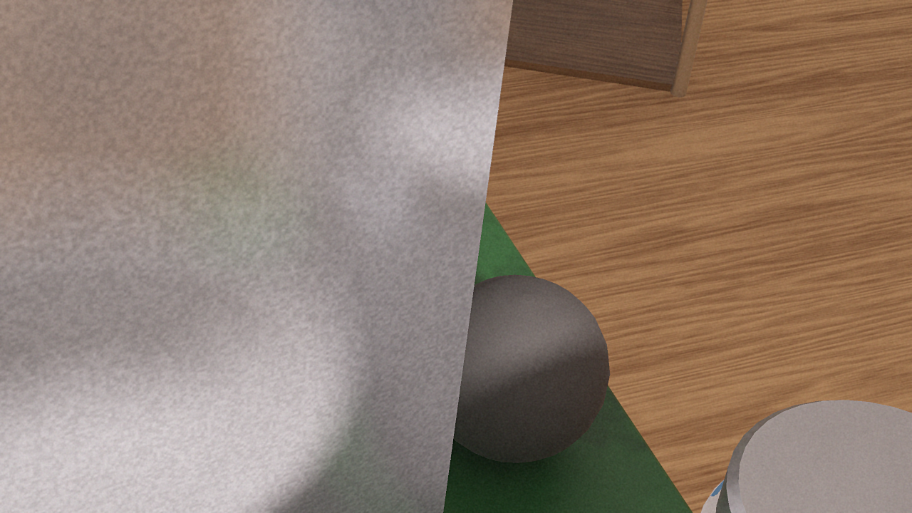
Who's farther from the camera here, the ball at column 529, row 370 or point column 251, row 504? Reply in plain English.
The ball at column 529, row 370 is further away.
Give the depth of point column 234, row 335 relative to the camera. (in mm) Reply in plain English.
It's about 280 millimeters away.
Of point column 154, row 60 and point column 697, row 444, which sits deeper in the scene? Reply in plain English.
Point column 697, row 444, by depth.
Checking: how far is point column 687, row 501 from my camera right now, in mm? Reply in plain English.
Maybe 1416 millimeters.
Quick check: how far is the ball at column 529, row 370 from point column 251, row 504, in mm? Reply in plain English.
About 121 millimeters, straight-line.
How far back from the lens is point column 4, row 389, in mm? Reply in plain English.
About 259 millimeters.
